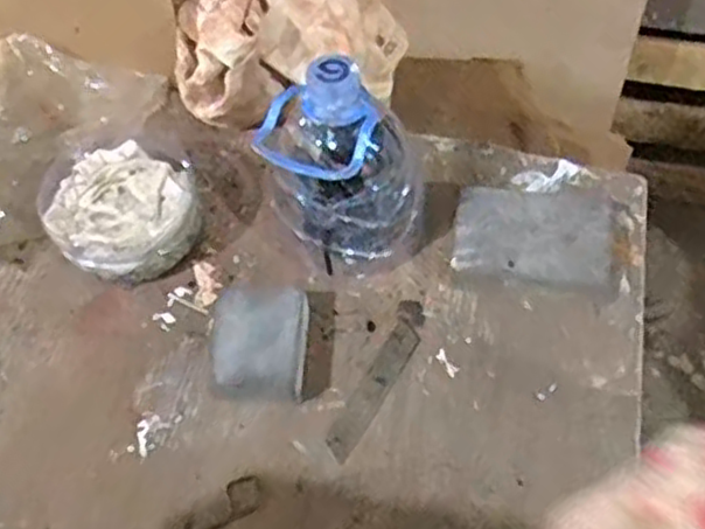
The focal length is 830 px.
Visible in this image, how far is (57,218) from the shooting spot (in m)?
0.554

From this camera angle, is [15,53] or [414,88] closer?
[15,53]

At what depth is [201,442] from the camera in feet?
1.647

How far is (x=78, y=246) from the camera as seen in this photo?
54.2 centimetres

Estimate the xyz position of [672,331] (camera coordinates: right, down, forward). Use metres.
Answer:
(0.586, 0.121, 1.540)

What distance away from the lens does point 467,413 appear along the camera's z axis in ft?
1.656

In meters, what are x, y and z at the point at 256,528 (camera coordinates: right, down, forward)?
(-0.054, 0.149, 0.472)

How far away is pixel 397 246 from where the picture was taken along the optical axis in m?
0.559

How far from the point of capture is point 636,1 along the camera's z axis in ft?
4.407

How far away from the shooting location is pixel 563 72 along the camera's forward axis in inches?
59.89

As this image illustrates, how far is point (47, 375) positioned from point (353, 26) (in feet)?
1.057

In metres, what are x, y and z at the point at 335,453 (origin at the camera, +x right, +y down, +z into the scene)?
(-0.010, 0.112, 0.495)

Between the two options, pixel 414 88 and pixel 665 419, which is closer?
pixel 414 88

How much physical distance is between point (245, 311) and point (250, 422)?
0.069 meters

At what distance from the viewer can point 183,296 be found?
561mm

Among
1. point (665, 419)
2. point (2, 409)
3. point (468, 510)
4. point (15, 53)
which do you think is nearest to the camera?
point (468, 510)

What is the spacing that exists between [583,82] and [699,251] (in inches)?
20.77

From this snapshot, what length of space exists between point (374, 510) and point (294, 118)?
23.7 centimetres

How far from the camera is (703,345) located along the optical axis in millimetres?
1535

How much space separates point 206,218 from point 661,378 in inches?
45.44

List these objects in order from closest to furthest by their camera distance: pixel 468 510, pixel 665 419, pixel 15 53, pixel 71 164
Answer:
pixel 468 510, pixel 71 164, pixel 15 53, pixel 665 419

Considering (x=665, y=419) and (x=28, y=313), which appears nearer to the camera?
(x=28, y=313)

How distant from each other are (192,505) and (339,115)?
0.783 feet
